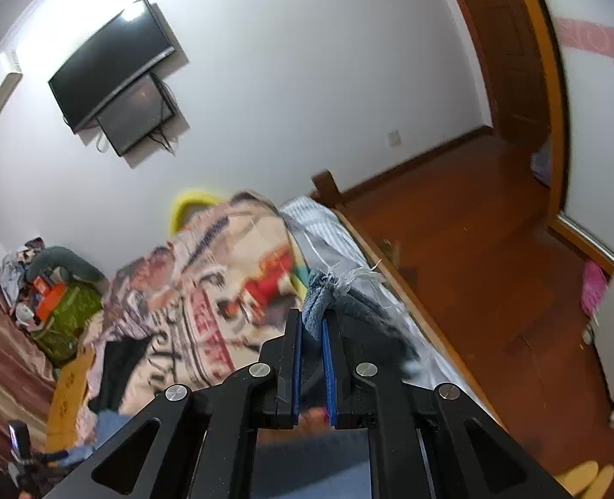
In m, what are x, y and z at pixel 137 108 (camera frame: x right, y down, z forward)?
(-0.864, -0.723, 1.022)

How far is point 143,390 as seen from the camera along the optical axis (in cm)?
36.2

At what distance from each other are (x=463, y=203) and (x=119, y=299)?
154.9cm

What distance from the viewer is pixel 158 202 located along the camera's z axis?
54.58 inches

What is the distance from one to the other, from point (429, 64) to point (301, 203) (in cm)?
142.0

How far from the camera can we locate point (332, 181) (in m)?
0.91

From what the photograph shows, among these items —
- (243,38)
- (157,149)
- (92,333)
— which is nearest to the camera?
(92,333)

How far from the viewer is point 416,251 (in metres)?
1.11

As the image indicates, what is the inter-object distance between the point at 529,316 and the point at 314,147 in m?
1.35

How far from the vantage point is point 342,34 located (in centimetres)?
112.8

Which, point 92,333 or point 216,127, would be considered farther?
point 216,127

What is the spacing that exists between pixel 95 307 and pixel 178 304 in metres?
1.53

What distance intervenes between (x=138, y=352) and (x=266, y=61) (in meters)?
1.40

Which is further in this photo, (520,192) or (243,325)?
(520,192)

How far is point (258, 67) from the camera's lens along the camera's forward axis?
114.8 centimetres

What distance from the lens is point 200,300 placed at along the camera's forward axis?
488 millimetres

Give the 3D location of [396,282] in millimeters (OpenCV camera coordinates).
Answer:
(181, 67, 518)

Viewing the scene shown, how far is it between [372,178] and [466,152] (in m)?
0.73

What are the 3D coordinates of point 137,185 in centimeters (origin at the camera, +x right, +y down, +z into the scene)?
(-97.9, -37.3, 129.7)

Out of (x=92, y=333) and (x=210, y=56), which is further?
(x=210, y=56)

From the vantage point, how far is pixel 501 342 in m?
0.66

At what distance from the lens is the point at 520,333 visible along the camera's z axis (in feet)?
2.10

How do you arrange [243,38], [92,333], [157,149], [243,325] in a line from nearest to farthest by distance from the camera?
[243,325] < [92,333] < [243,38] < [157,149]
